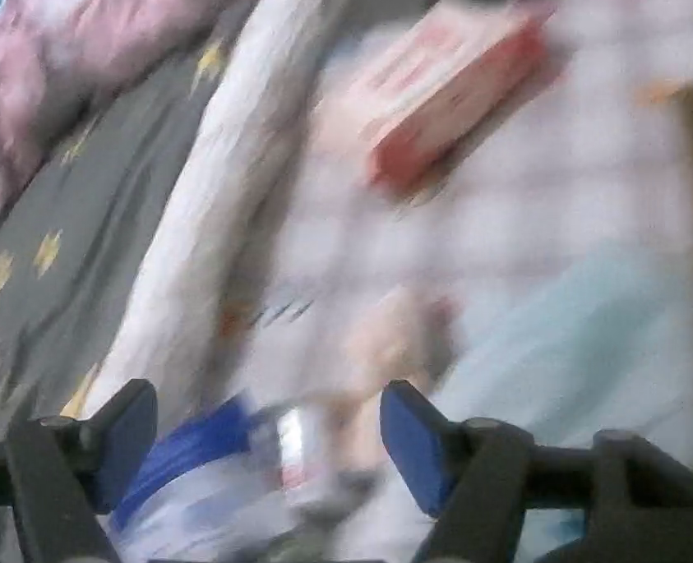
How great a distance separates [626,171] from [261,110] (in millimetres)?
340

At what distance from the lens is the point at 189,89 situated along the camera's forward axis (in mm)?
716

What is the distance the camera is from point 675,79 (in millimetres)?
376

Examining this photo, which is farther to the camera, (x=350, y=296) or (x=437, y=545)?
(x=350, y=296)

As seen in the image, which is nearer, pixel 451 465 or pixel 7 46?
pixel 451 465

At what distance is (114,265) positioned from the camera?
533 millimetres

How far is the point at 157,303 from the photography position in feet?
1.47

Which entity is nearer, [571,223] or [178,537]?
[178,537]

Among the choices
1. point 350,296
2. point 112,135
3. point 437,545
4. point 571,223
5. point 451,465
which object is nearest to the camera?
point 437,545

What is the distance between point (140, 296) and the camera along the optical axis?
462 millimetres

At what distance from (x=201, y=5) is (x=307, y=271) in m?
0.52

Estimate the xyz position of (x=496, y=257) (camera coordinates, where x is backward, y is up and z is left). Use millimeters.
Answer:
(-387, 15, -97)

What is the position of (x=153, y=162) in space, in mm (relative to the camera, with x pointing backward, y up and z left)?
(-603, 123, 198)

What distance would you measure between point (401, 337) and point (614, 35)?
30.3 cm

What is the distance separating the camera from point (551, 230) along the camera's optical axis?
37.3 centimetres

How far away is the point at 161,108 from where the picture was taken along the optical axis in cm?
74.4

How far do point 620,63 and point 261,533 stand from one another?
40.3cm

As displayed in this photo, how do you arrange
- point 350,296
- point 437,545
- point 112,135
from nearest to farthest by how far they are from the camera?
point 437,545, point 350,296, point 112,135

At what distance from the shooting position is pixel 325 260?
0.47m

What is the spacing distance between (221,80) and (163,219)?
0.740 ft

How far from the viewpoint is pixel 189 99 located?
2.230ft

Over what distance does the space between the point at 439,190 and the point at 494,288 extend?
0.342 ft

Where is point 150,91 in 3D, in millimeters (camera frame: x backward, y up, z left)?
(-818, 273, 277)
